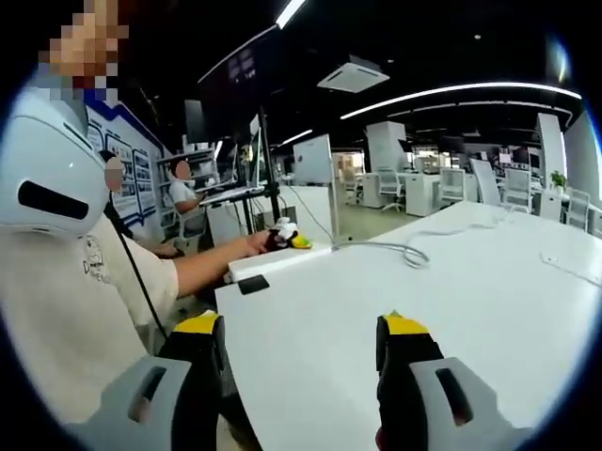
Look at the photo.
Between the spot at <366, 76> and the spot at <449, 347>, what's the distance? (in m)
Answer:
3.52 m
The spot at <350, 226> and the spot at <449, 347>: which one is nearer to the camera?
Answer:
the spot at <449, 347>
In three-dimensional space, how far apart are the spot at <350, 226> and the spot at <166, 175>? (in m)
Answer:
4.40 m
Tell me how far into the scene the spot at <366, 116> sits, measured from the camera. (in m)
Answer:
4.66 m
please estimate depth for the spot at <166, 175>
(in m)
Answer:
3.95 m
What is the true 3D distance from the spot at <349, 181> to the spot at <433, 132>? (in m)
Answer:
2.91 m
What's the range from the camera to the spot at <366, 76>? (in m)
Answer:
2.35 m
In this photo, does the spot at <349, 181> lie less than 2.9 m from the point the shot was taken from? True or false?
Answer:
false
